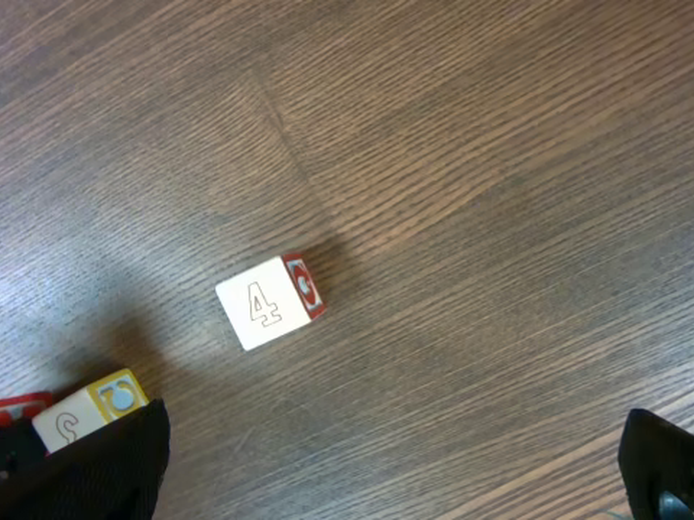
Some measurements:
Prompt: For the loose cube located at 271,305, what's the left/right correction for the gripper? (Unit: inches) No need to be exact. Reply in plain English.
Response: 2 inches to the left, more or less.

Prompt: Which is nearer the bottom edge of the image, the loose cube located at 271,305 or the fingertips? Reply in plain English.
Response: The fingertips are closer to the bottom edge than the loose cube located at 271,305.

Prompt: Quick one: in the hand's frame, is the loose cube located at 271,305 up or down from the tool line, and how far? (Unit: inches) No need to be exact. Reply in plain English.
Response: Shift 1 inch down.

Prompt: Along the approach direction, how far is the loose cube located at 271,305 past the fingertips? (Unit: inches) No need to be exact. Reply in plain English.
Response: 3 inches in the pointing direction.

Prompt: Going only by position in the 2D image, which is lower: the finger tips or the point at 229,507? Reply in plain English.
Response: In the 2D image, the point at 229,507 appears lower than the finger tips.

